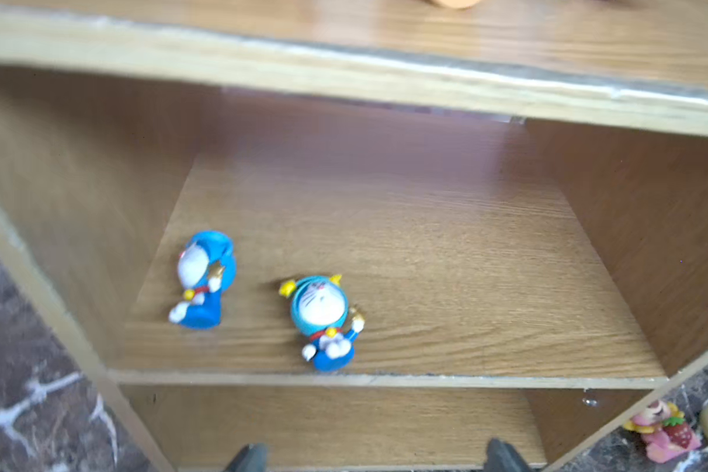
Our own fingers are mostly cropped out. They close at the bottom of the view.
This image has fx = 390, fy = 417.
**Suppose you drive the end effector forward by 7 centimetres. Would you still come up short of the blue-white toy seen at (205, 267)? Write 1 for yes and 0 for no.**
1

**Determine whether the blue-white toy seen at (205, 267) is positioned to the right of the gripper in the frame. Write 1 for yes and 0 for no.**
0

